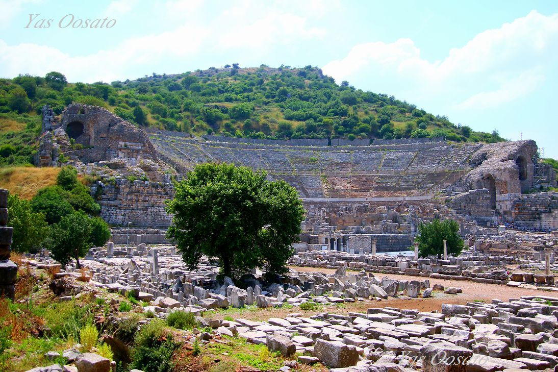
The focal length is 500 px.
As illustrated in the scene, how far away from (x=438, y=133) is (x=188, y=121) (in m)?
33.1

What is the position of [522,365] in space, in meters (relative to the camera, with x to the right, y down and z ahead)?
(3.87, 2.85, 7.93)

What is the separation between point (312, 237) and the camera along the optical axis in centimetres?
3525

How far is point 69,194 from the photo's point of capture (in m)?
32.8

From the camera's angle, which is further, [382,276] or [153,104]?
[153,104]

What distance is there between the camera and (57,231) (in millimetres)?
20266

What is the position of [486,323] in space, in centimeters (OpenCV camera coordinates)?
(454, 302, 1093)

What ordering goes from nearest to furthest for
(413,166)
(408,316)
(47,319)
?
1. (47,319)
2. (408,316)
3. (413,166)

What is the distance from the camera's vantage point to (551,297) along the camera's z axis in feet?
47.8

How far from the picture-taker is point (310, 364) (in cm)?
775

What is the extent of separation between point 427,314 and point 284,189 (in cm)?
955

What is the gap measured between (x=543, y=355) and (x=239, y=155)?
49192mm

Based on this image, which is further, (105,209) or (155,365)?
(105,209)

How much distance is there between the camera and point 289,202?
19.0 meters

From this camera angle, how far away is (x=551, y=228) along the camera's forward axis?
42.5 metres

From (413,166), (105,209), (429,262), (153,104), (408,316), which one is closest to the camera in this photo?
(408,316)

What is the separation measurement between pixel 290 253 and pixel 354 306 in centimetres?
520

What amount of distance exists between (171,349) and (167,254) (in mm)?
21740

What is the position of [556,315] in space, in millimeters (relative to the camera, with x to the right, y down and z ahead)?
(6431, 2988, 11547)

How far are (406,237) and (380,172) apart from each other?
19602 mm

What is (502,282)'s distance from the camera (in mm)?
18875

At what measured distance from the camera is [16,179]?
3462cm

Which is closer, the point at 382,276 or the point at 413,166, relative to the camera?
the point at 382,276
